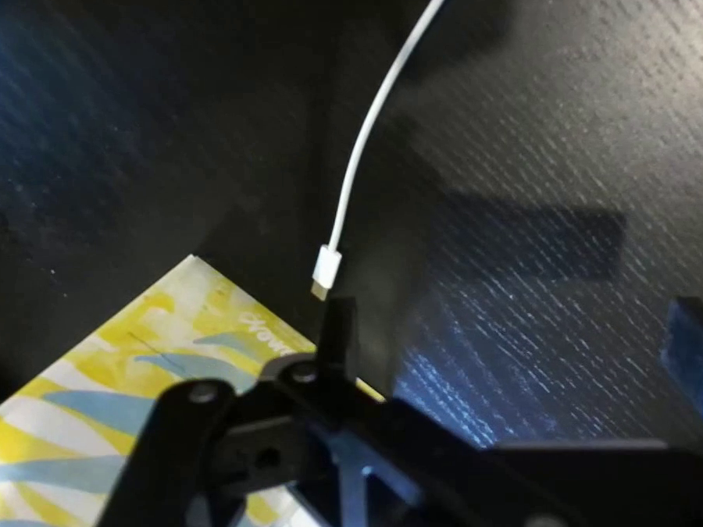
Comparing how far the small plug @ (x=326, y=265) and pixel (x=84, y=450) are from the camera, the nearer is pixel (x=84, y=450).
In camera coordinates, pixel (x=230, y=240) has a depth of 24.6 cm.
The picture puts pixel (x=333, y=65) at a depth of 20.5 cm.
